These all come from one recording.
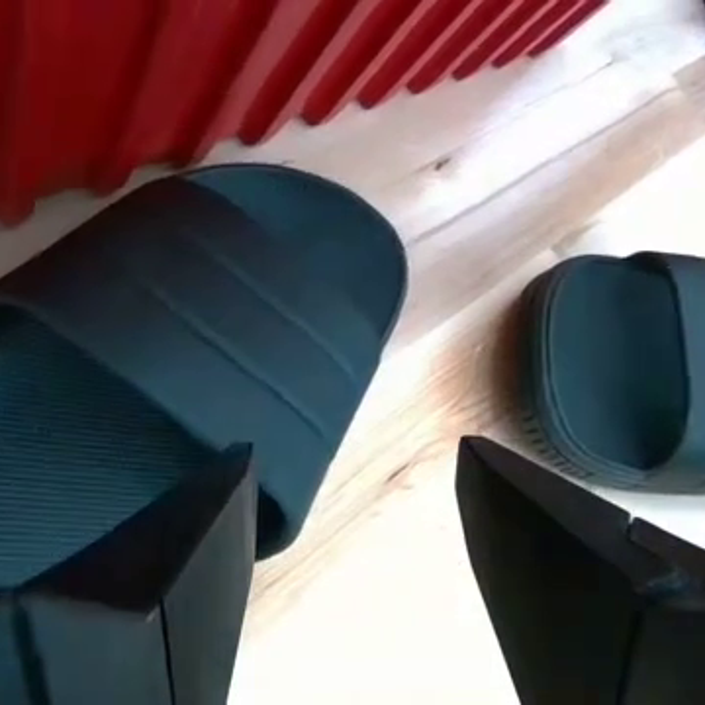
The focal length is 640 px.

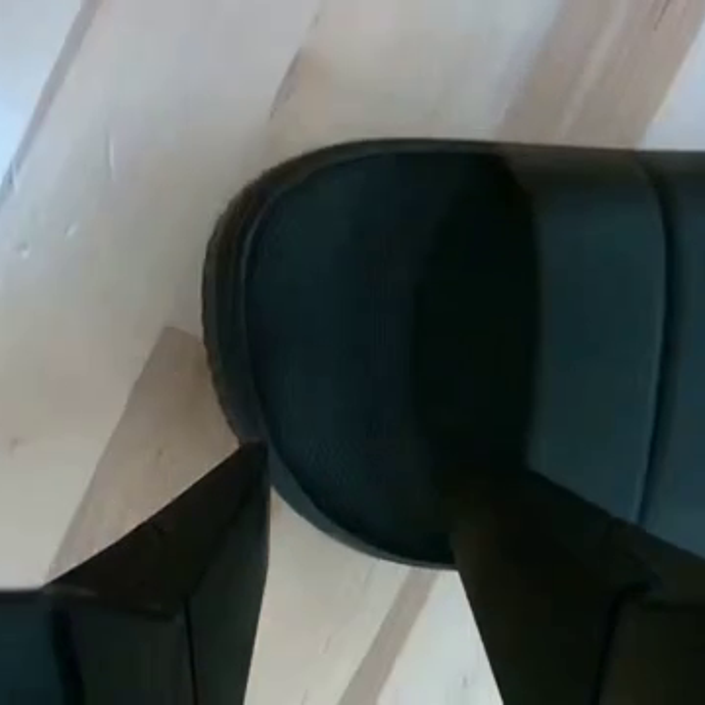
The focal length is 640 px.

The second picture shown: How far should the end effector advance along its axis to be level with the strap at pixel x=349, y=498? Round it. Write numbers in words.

two centimetres

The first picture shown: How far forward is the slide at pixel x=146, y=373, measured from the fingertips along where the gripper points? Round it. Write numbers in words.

four centimetres

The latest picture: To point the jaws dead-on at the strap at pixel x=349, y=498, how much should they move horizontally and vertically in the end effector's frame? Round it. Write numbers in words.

left by zero centimetres and down by two centimetres

